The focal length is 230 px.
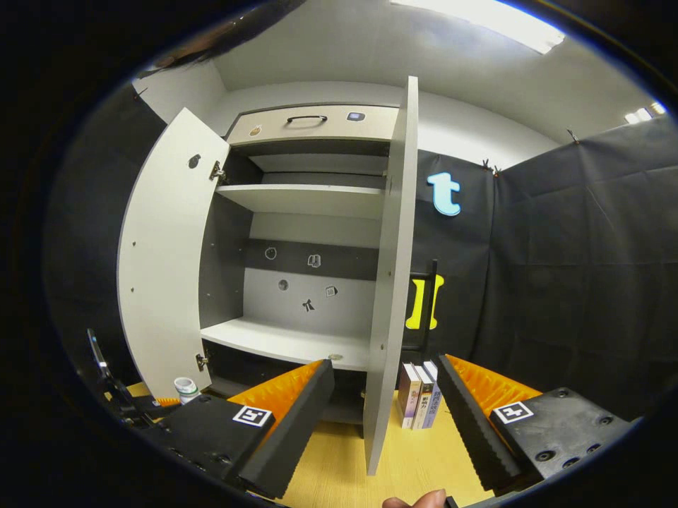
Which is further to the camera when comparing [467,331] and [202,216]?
[467,331]

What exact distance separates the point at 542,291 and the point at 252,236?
1.220 meters

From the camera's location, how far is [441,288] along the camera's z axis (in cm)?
105.1

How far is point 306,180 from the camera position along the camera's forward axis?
80.9 cm

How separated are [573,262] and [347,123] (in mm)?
992

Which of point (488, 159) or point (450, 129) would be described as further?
point (450, 129)

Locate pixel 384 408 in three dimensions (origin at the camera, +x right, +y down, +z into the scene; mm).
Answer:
(43, 207, 204)

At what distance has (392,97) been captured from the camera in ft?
6.046

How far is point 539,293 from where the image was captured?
678 millimetres

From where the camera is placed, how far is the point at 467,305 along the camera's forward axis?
104.2 centimetres

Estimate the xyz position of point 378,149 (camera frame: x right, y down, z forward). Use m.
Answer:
(0.100, -0.336, 0.573)

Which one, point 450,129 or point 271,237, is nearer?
point 271,237

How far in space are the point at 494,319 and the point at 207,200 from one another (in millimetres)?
1331

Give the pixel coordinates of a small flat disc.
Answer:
[335,358]

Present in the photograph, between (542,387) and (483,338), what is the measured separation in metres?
0.490

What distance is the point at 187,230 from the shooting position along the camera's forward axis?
467mm

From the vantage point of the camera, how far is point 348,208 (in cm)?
68.5

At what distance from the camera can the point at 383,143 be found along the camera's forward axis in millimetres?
533
